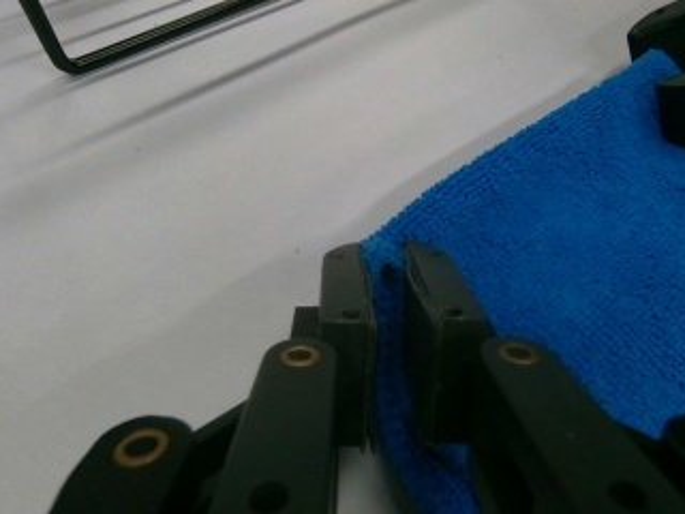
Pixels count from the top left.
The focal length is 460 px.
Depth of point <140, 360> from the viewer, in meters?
0.099 meters
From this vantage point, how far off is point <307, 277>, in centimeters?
11.5 centimeters
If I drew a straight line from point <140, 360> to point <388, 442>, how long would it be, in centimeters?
5.5 centimeters
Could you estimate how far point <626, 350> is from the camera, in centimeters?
9.6 centimeters
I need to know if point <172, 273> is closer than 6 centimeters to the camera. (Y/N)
N
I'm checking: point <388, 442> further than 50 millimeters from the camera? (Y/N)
Y
